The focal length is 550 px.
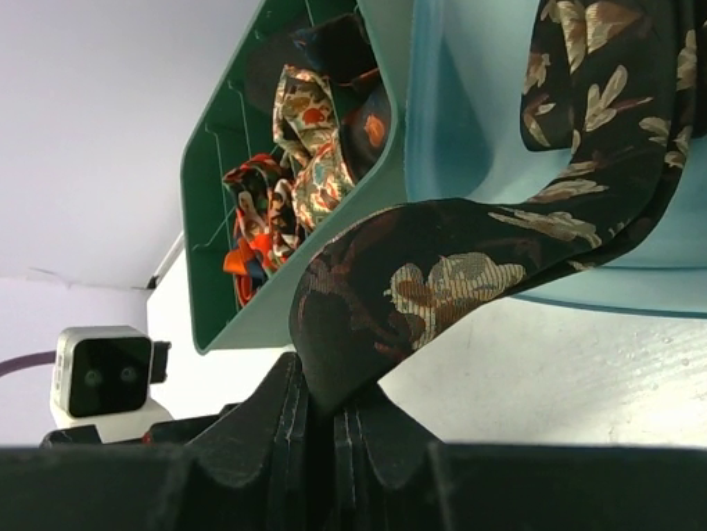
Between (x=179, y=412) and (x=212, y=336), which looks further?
(x=179, y=412)

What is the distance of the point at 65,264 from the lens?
2.716 feet

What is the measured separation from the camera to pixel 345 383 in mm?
105

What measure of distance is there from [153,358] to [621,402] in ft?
0.758

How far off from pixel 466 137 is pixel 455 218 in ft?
0.703

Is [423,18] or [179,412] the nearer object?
[423,18]

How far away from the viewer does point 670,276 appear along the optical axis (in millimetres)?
224

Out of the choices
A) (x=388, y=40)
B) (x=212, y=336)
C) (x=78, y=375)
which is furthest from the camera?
(x=212, y=336)

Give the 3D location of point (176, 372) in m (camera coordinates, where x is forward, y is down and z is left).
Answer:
(0.774, 0.154, 0.256)

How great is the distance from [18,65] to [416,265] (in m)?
0.535

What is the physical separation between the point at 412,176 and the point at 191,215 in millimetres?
310

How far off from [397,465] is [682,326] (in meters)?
0.206

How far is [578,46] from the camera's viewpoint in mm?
229

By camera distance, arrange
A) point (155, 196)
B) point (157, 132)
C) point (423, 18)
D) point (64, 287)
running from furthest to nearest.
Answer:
point (64, 287) → point (155, 196) → point (157, 132) → point (423, 18)

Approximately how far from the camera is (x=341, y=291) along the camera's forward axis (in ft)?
0.367

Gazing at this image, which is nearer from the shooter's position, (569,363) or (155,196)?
(569,363)

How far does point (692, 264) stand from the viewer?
227mm

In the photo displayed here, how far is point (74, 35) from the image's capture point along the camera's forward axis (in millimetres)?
479

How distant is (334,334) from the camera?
0.357 ft

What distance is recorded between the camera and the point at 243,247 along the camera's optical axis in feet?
1.378

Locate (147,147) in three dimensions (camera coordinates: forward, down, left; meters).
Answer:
(0.629, -0.138, 0.241)

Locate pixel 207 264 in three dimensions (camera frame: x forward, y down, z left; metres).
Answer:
(0.517, -0.001, 0.140)

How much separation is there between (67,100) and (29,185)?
0.163m
